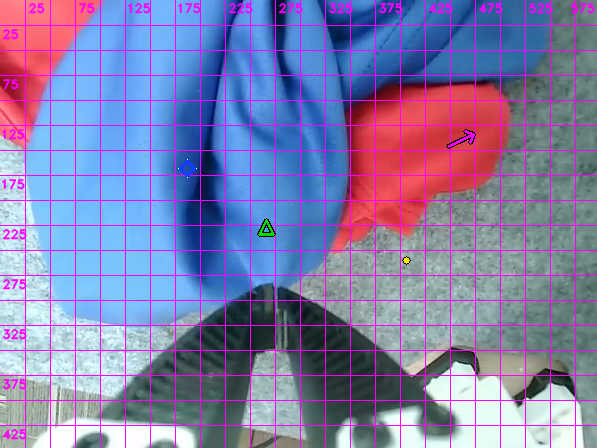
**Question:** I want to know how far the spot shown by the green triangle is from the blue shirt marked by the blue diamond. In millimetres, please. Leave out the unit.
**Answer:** 32

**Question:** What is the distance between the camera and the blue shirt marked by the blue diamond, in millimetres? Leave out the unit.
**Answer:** 129

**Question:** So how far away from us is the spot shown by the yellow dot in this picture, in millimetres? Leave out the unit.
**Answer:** 214

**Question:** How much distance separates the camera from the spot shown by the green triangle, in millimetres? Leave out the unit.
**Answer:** 142

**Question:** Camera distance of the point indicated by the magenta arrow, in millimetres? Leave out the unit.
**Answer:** 153

